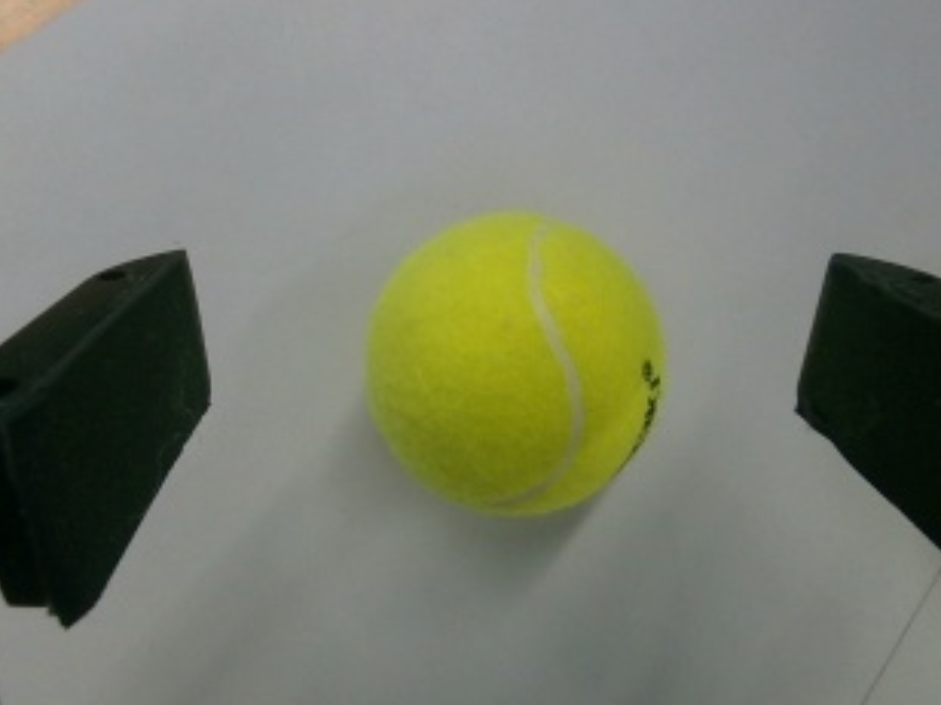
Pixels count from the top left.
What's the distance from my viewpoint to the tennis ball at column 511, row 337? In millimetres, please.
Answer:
119
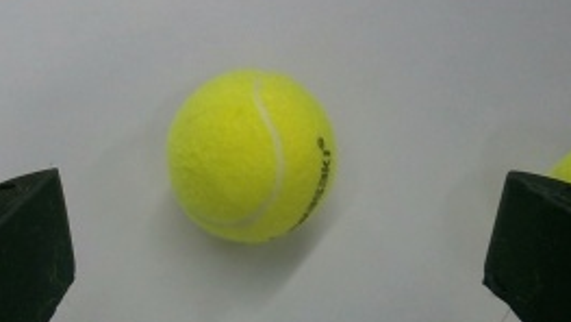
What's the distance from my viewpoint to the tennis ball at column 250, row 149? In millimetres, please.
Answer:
156
